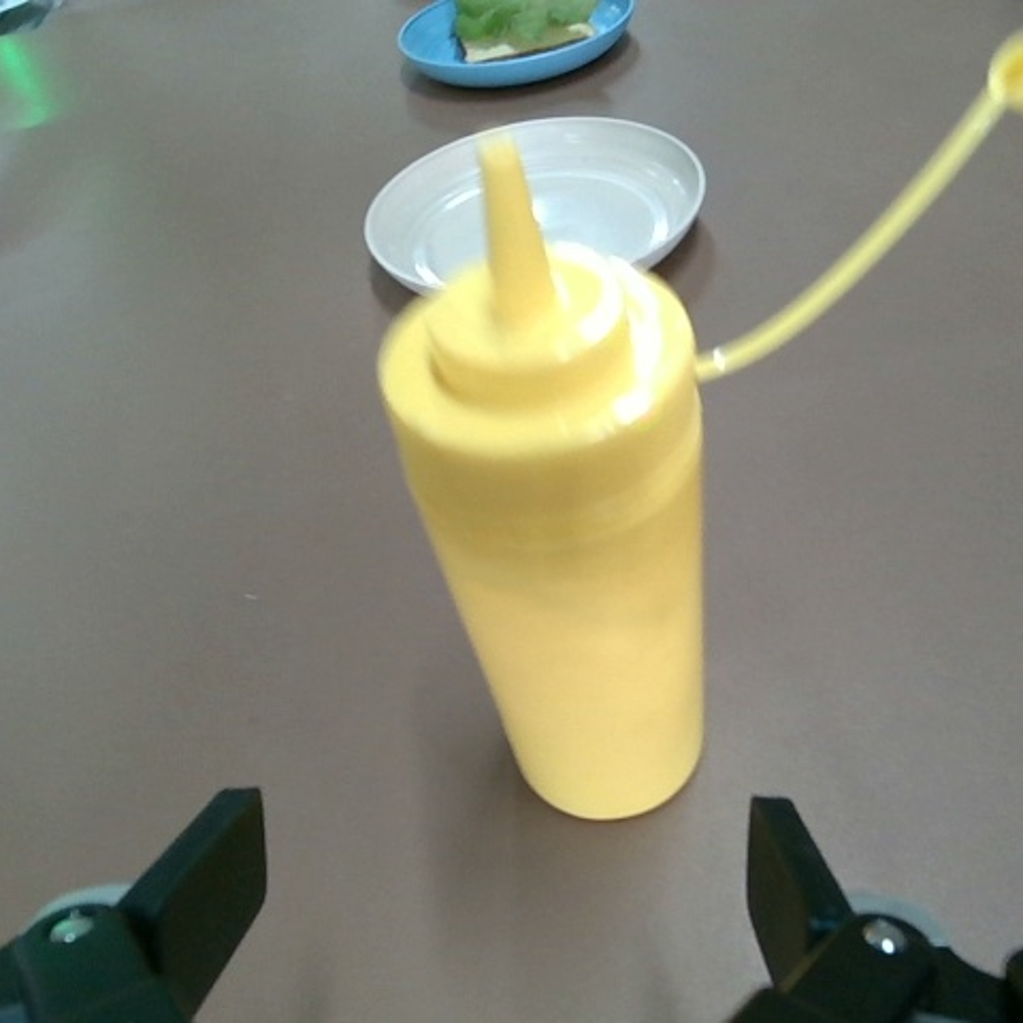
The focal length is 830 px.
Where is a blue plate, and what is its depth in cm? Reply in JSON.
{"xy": [427, 41], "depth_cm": 69.3}
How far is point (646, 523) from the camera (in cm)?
15.7
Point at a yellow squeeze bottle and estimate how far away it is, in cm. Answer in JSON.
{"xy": [542, 395], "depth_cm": 13.8}
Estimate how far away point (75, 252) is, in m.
0.559
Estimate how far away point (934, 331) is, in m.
0.388
